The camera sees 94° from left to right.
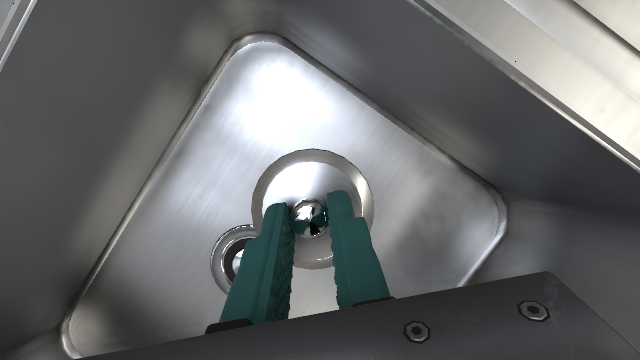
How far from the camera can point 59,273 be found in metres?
0.28

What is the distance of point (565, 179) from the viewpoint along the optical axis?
0.637 feet

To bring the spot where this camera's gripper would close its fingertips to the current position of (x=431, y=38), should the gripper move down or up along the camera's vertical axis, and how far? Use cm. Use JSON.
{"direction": "up", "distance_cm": 8.7}

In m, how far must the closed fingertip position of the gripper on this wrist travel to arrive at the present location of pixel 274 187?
0.03

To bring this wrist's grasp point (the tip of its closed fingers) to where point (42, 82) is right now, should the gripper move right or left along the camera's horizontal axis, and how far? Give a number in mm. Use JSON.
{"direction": "left", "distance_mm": 146}

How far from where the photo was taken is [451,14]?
13.1 cm

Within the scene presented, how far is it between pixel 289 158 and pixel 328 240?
0.161 feet

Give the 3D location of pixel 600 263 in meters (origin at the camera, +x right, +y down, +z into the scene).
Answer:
(0.203, 0.061, 0.217)

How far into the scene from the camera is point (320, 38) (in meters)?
0.24

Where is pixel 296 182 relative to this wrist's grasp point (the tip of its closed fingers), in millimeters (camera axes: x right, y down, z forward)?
(-8, -16, 7)

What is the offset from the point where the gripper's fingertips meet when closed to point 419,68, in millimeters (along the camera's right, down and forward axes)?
(65, -85, 31)

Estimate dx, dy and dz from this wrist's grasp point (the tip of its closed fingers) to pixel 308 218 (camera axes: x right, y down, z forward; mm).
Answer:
(-1, 1, -10)

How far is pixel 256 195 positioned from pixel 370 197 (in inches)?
2.43

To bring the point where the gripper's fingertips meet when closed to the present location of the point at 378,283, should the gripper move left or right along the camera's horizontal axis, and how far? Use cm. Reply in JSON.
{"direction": "right", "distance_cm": 2.1}

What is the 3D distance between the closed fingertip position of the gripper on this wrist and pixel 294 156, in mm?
32

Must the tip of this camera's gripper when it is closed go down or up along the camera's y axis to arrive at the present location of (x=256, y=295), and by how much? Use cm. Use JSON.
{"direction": "down", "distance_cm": 1.8}

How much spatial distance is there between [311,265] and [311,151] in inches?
2.49

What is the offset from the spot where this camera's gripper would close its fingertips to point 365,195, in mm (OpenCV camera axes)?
(29, -9, 9)

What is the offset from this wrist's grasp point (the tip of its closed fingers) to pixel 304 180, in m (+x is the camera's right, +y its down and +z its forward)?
(-0.003, -0.017, 0.007)

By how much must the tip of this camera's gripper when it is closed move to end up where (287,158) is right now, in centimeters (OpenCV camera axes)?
(-1.3, -2.9, 0.8)
